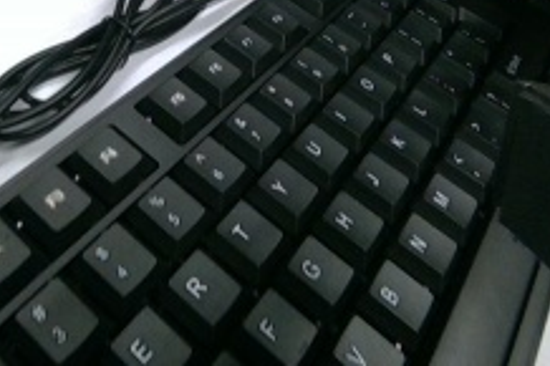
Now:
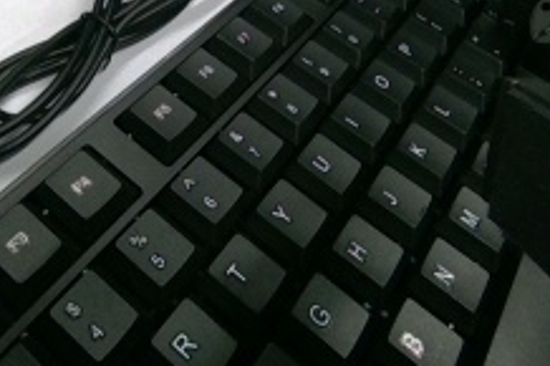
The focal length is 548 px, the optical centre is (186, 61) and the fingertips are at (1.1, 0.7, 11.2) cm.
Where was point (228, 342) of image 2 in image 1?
[233, 286]
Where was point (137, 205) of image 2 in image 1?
[155, 175]
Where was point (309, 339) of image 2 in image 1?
[302, 288]
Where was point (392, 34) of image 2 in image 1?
[377, 45]
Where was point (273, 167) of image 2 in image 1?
[273, 150]
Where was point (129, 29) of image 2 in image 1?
[145, 33]
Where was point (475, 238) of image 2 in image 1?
[446, 215]
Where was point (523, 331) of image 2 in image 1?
[485, 292]
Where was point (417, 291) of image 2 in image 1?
[395, 255]
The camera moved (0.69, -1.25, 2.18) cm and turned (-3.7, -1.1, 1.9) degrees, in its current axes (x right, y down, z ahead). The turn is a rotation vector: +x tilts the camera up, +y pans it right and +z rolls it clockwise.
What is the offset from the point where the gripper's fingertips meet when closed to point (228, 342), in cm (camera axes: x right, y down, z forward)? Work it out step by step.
Same point in image 1: (233, 286)
Lens distortion: small
Without the rotation = (233, 286) rotated by (3.7, 1.1, -1.9) degrees = (249, 244)
Shift in y = 244 - 342 = -98 px
Pixels from centre = 244 - 61 = 183 px
Depth = (focal length * move down - pixels from centre * move ahead) / shift = (548 * (-1.25) - 183 * 2.18) / (-98) = (-685 - 398.94) / (-98) = -1083.94 / (-98) = 11.1 cm
Right of the camera = (x - centre x) * depth / focal length = (228 - 186) * 11.1 / 548 = 0.9 cm
Down from the camera = (y - centre y) * depth / focal length = (342 - 61) * 11.1 / 548 = 5.7 cm
Offset = (right, down, depth) - fingertips = (0.9, 5.7, 11.1) - (1.1, 0.7, 11.2) = (-0.2, 5.0, -0.1) cm
Would the fingertips close on that exact spot? no
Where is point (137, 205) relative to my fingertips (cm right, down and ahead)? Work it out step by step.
Same point in image 1: (155, 175)
Lens distortion: small
Without the rotation = (155, 175) rotated by (3.7, 1.1, -1.9) degrees = (169, 139)
Shift in y = 139 - 205 = -66 px
Pixels from centre = 139 - 61 = 78 px
Depth = (focal length * move down - pixels from centre * move ahead) / shift = (548 * (-1.25) - 78 * 2.18) / (-66) = (-685 - 170.04) / (-66) = -855.04 / (-66) = 13.0 cm
Right of the camera = (x - centre x) * depth / focal length = (137 - 186) * 13.0 / 548 = -1.2 cm
Down from the camera = (y - centre y) * depth / focal length = (205 - 61) * 13.0 / 548 = 3.4 cm
Offset = (right, down, depth) - fingertips = (-1.2, 3.4, 13.0) - (1.1, 0.7, 11.2) = (-2.3, 2.7, 1.8) cm
Would the fingertips close on that exact spot? no
